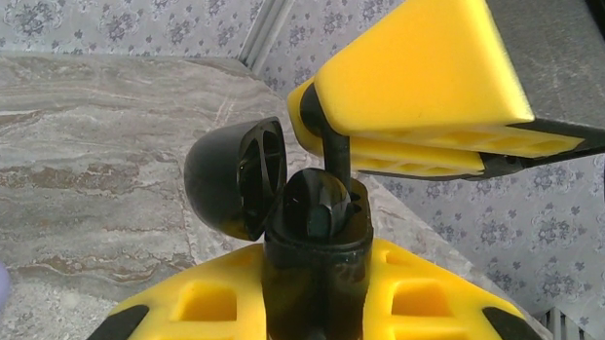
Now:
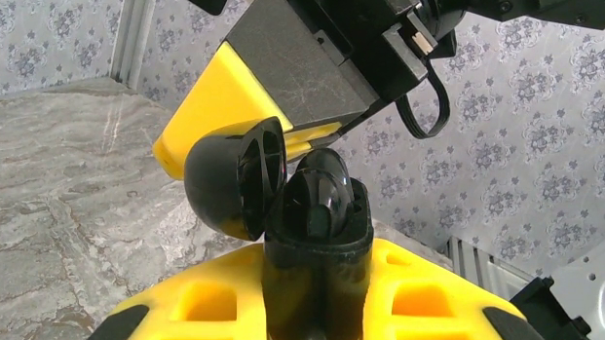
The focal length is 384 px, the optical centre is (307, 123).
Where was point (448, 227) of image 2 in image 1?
[552, 296]
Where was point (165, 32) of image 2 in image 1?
[297, 28]
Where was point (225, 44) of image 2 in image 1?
moved
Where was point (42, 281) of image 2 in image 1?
[165, 224]
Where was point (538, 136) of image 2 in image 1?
out of view
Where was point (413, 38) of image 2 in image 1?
moved
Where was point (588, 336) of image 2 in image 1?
out of view
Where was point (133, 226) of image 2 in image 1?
hidden
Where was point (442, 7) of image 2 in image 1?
out of view
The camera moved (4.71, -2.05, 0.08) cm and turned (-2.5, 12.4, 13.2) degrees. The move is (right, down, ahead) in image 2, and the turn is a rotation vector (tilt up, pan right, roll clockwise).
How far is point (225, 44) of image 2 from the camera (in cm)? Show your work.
In image 1: it moved, so can't triangulate
Depth ≈ 12.1 cm
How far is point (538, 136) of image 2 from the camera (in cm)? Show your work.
In image 1: out of view, so can't triangulate
Depth ≈ 60.6 cm
